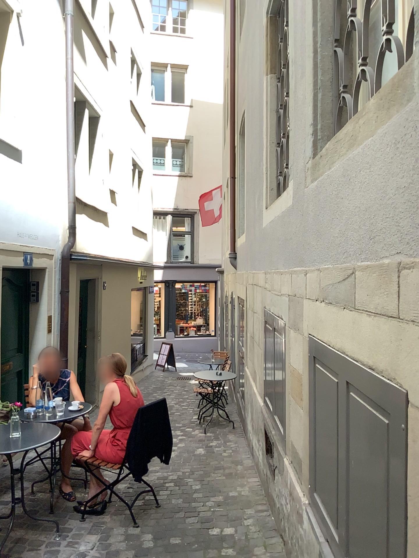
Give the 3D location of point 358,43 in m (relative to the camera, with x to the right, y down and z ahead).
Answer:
(0.64, -1.01, 2.01)

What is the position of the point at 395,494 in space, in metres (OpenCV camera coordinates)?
(0.51, 0.60, 1.28)

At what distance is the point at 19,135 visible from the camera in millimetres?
4977

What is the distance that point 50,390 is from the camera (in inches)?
165

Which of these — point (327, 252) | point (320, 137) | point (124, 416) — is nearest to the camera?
point (327, 252)

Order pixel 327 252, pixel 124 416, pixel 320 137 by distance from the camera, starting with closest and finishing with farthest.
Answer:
pixel 327 252
pixel 320 137
pixel 124 416

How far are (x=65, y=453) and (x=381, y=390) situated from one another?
3735 mm

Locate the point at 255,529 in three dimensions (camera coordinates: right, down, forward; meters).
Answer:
(0.31, 1.76, 3.25)

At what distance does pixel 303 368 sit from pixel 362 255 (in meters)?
1.07

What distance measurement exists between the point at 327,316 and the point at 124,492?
2.77 m

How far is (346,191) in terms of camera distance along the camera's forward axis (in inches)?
70.4

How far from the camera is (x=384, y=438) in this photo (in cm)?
137

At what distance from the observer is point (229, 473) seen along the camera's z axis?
4348mm

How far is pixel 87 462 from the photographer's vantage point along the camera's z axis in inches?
147

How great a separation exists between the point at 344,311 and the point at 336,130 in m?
0.98

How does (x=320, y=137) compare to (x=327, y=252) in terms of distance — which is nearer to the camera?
(x=327, y=252)

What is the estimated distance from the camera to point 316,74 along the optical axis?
8.03 feet

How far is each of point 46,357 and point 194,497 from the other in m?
1.77

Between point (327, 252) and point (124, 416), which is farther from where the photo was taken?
point (124, 416)

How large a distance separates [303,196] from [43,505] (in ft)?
10.3

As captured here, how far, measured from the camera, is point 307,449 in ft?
7.70

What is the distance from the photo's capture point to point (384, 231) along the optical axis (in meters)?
1.40

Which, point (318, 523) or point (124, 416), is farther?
point (124, 416)
